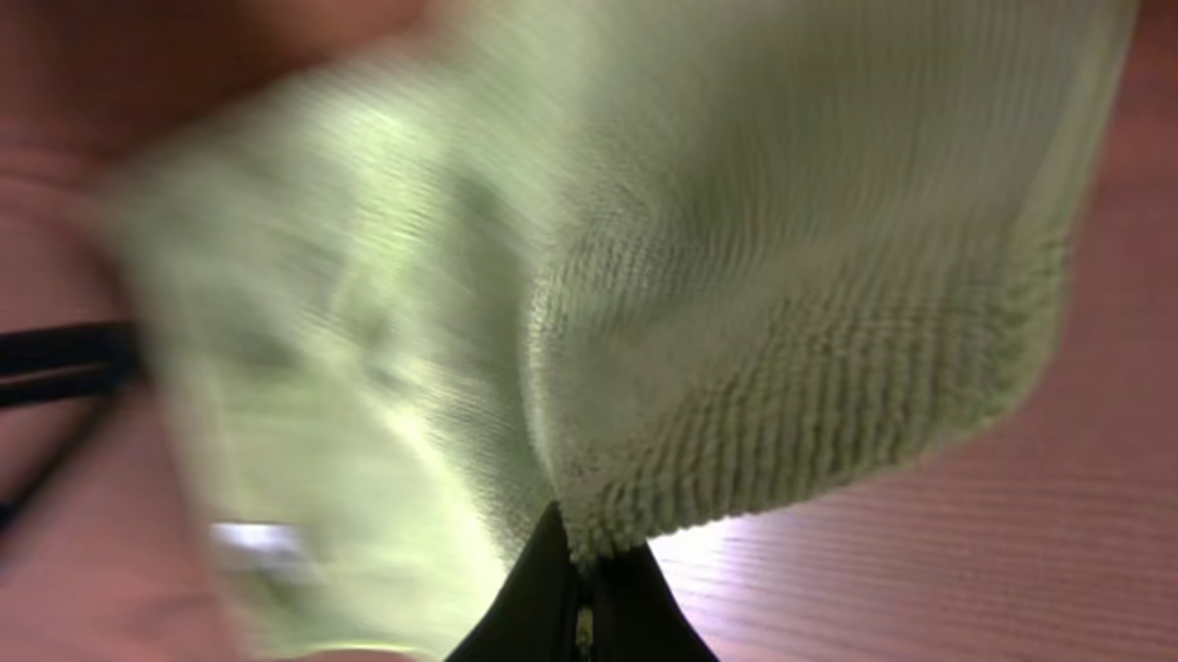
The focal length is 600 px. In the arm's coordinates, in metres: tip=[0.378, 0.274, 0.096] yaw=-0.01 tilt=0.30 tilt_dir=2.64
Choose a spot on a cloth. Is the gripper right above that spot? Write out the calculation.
Cloth: pixel (623, 260)
Spot straight below the gripper: (670, 353)
Offset right in the picture: about -0.016 m
Offset up in the picture: about 0.029 m
Picture right, in the arm's axes = (cos(yaw), sin(yaw)) = (cos(-0.01), sin(-0.01)) = (1.000, -0.010)
Picture up, in the arm's axes = (-sin(yaw), cos(yaw)) = (0.010, 1.000)
Move = offset right * picture right + offset up * picture up = -0.016 * (1.000, -0.010) + 0.029 * (0.010, 1.000) = (-0.016, 0.029) m
Target = tip + move = (0.378, 0.274) + (-0.016, 0.029) = (0.362, 0.303) m
Length of the move = sqrt((-0.016)^2 + 0.029^2) = 0.033 m
Lined up (within 0.02 m)? 0.033 >= 0.02, so no
